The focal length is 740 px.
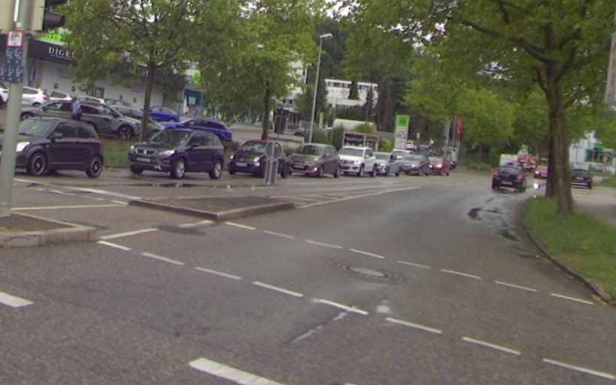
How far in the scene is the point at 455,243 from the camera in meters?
15.6

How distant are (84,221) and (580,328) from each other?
616 cm

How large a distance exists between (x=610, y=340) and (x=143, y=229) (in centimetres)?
576

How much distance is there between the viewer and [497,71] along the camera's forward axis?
110 ft

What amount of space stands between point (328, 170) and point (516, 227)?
15.7 metres

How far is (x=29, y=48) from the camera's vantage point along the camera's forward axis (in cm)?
846

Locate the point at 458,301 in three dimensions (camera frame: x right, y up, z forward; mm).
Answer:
(1691, -1204, 9259)

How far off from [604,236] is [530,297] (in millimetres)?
7681

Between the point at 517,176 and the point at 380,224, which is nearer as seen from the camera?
the point at 380,224

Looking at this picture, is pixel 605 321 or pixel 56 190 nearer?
pixel 605 321

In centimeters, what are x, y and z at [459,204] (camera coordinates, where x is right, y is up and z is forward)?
(555, -37, 2963)

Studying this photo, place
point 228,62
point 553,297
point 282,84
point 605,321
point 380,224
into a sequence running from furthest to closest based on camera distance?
point 282,84, point 228,62, point 380,224, point 553,297, point 605,321

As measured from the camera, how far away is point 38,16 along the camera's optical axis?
821 cm

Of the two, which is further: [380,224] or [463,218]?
[463,218]

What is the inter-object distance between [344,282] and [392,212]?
492 inches

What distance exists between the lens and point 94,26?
27.4 metres

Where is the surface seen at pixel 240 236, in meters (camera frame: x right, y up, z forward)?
(-1.04, -0.64, 11.24)

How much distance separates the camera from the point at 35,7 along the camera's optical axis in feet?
27.9

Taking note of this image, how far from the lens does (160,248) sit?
29.7 ft

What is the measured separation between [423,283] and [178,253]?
3176 mm

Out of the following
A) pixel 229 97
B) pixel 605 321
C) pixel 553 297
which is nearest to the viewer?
pixel 605 321

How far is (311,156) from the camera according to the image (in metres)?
36.2

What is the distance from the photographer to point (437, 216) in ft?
72.7
